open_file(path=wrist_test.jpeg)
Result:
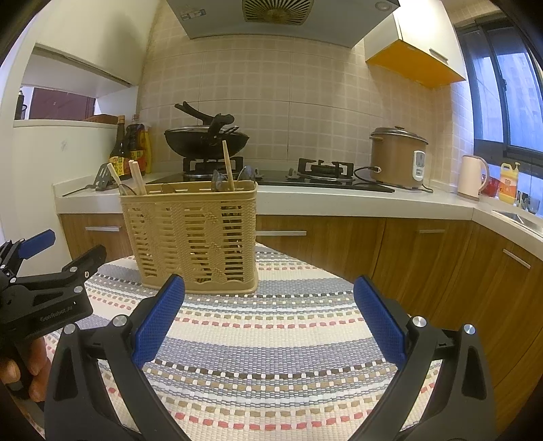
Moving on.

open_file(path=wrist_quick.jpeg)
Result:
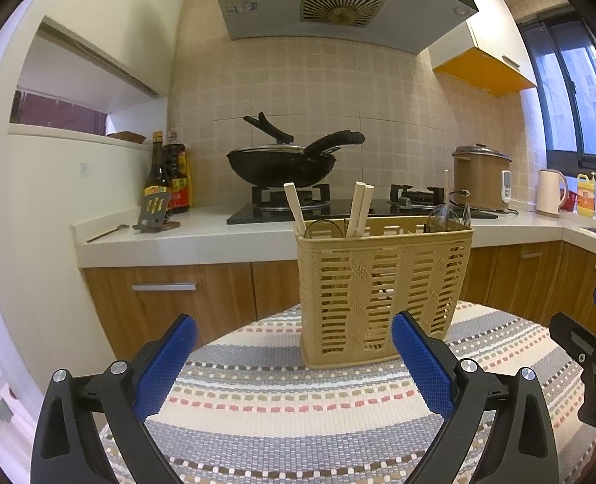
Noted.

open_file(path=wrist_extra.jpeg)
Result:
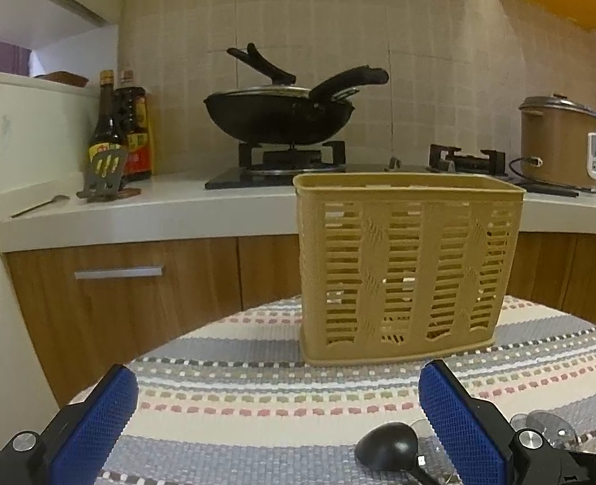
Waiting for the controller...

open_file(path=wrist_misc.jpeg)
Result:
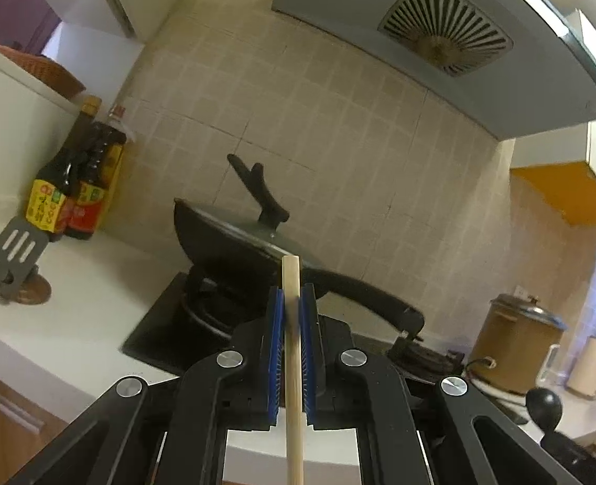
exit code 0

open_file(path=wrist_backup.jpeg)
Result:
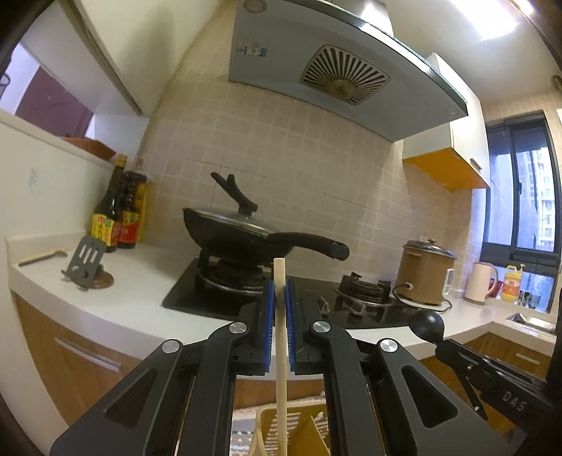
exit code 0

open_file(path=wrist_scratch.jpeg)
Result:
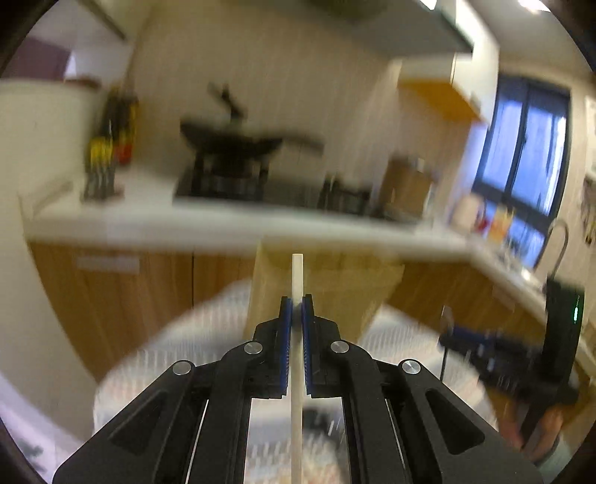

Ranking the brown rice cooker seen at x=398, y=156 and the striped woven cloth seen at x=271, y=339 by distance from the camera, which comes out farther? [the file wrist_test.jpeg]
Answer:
The brown rice cooker is the more distant one.
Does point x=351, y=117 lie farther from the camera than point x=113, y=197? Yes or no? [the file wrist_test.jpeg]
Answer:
yes
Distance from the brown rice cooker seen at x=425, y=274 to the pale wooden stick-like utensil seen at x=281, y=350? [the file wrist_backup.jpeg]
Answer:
I get 84.7 cm.
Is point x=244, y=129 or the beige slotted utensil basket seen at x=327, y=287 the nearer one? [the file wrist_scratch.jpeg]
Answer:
That's the beige slotted utensil basket seen at x=327, y=287.
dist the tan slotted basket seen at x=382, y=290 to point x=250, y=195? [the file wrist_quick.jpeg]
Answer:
I'd say 83.2 cm.
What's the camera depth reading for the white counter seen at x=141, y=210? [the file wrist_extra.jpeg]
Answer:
I'd say 42.5 cm.
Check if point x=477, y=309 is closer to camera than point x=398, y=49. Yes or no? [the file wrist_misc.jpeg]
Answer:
no
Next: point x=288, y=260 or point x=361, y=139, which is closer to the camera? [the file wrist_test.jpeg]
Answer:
Should be point x=288, y=260.
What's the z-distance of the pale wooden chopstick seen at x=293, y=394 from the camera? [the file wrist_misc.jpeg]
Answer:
The pale wooden chopstick seen at x=293, y=394 sits about 11.7 cm away.
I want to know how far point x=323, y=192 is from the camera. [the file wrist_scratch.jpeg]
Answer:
I'd say 81.6 cm.
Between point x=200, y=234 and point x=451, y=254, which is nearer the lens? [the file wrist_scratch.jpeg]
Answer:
Point x=200, y=234 is closer to the camera.
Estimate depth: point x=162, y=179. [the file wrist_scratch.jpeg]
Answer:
Estimated at 51.5 cm.
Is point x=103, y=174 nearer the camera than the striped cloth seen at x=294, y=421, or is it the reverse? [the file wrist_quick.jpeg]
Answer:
The striped cloth seen at x=294, y=421, by the look of it.
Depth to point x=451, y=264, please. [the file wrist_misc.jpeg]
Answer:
I'd estimate 95.6 cm.
